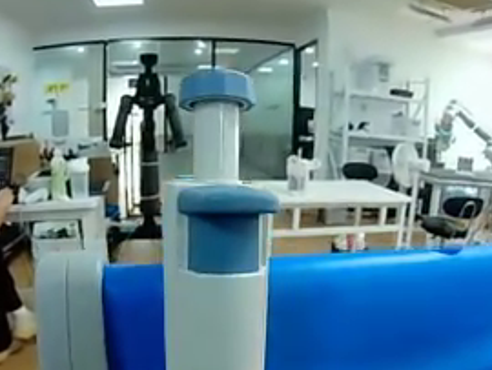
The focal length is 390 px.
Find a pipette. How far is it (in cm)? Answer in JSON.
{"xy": [215, 332], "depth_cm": 8.3}
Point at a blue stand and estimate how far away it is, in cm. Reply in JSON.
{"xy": [412, 319], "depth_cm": 12.6}
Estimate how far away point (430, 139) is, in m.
4.165
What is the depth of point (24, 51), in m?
4.641
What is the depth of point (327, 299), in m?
0.121
